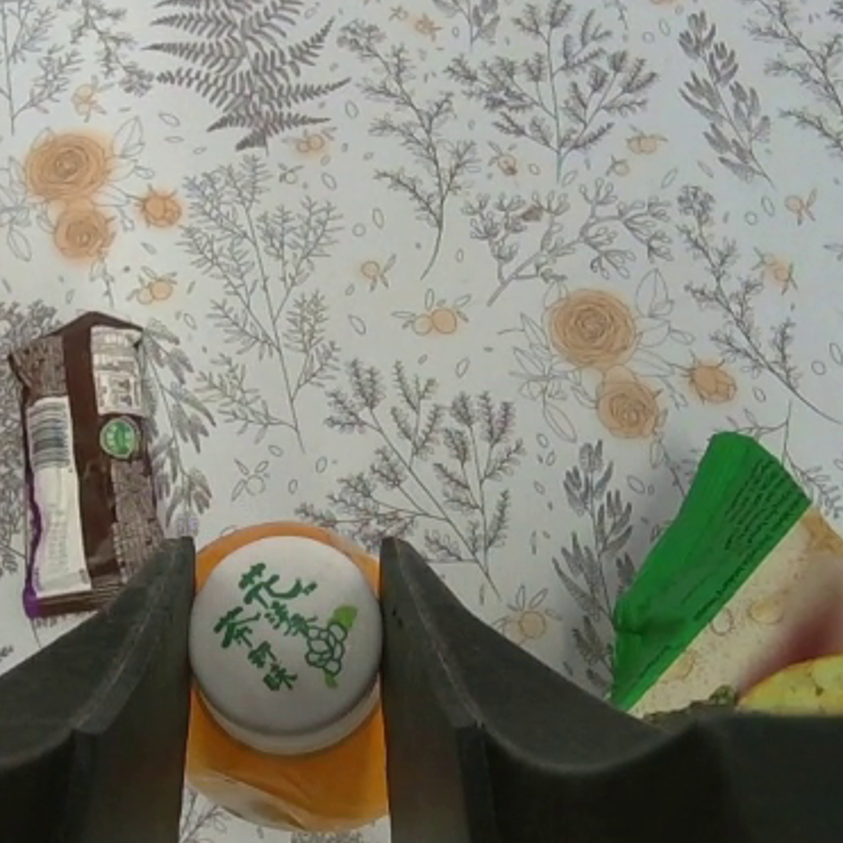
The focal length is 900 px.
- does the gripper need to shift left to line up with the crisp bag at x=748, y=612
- No.
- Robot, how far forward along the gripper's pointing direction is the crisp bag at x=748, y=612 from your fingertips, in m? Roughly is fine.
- 0.05 metres.
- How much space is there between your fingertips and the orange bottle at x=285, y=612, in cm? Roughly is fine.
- 2 centimetres.
